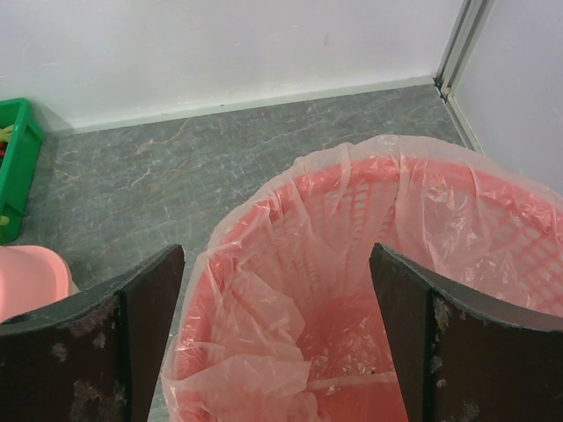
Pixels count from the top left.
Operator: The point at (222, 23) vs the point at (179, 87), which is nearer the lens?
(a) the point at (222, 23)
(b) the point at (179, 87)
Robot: a
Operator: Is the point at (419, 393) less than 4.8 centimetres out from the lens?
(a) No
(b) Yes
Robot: a
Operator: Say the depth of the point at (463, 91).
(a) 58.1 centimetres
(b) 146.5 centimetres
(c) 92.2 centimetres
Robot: a
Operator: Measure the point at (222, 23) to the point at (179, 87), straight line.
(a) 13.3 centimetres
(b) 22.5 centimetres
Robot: a
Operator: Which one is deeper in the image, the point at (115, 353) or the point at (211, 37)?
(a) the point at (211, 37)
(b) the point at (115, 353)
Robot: a
